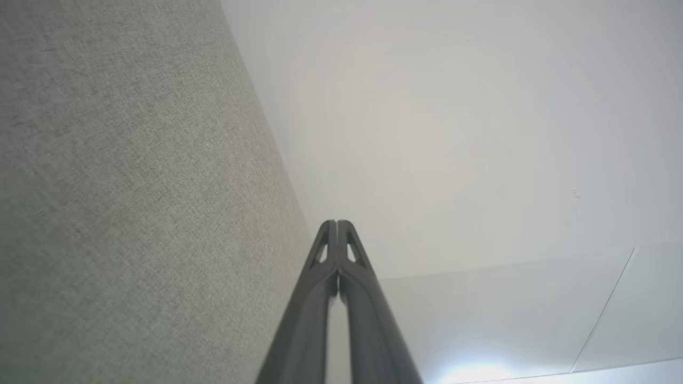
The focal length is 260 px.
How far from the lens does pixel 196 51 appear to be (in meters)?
0.24

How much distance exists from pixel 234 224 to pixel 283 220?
13.1 cm

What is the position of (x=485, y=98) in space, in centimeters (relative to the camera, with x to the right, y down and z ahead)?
(21.6, -15.8, 38.8)

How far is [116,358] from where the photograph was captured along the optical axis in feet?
0.41

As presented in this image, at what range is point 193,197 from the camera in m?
0.20

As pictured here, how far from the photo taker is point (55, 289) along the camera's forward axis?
107 millimetres

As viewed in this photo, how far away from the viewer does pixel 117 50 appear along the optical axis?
155 millimetres

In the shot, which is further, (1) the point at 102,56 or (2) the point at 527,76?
(2) the point at 527,76

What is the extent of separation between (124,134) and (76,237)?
0.07 m

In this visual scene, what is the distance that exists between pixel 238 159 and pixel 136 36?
13.2 centimetres

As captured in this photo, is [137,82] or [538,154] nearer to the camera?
[137,82]

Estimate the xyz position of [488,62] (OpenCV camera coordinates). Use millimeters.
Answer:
(213, -207, 373)

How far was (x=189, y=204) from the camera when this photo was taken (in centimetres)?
19.1

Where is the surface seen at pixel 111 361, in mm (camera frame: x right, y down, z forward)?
(-117, 80, 124)

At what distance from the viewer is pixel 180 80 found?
209 millimetres

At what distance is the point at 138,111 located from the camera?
6.41 inches

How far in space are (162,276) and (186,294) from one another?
0.076 ft

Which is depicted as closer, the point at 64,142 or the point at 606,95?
the point at 64,142

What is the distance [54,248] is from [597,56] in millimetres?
577

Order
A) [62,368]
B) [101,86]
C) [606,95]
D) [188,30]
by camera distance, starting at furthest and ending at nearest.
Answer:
[606,95] → [188,30] → [101,86] → [62,368]

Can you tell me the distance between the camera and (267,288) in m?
0.28

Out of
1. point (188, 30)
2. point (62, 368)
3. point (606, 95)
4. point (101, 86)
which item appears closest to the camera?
point (62, 368)

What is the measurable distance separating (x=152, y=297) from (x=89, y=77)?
0.13 m
